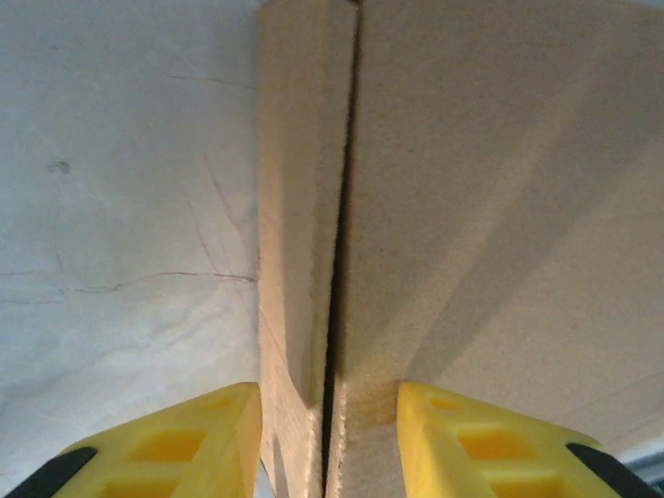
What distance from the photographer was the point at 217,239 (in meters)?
0.109

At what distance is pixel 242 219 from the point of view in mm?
110

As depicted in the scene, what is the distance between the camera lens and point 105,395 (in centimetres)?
11.4

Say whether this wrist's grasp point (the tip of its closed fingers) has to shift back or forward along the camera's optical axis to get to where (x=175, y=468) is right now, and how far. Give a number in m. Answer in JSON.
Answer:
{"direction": "back", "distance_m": 0.034}

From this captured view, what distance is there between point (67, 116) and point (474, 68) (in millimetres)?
83

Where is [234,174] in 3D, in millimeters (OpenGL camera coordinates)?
(-23, 19, -104)

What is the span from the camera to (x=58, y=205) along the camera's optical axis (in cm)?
9.0

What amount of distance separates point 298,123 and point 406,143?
2.1cm

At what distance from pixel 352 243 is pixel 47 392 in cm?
9.2

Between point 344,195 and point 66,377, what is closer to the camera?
point 344,195

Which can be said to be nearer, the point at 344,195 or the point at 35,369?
the point at 344,195

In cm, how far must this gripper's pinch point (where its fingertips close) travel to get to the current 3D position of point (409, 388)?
1.9

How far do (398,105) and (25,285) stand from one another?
92 mm

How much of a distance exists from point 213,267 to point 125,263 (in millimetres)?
22

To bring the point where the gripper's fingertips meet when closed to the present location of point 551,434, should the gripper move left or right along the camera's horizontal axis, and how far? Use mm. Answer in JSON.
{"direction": "right", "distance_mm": 36}

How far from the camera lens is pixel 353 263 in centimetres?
7.9

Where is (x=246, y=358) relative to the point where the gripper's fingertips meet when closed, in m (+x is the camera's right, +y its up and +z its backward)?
(-0.026, 0.001, -0.036)

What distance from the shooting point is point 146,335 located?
11.2cm

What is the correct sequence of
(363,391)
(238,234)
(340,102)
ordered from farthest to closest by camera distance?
(238,234)
(363,391)
(340,102)

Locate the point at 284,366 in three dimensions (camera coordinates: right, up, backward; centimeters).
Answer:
(-1.1, -3.0, -10.4)

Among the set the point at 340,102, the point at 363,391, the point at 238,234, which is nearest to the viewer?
the point at 340,102

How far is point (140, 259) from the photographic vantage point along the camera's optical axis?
4.04 inches

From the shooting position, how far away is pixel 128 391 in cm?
11.6

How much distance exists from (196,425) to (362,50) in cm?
7.0

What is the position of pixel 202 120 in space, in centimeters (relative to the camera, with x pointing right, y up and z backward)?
(-2.9, 3.1, -9.6)

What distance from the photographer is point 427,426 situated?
0.070 meters

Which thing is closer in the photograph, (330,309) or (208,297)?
(330,309)
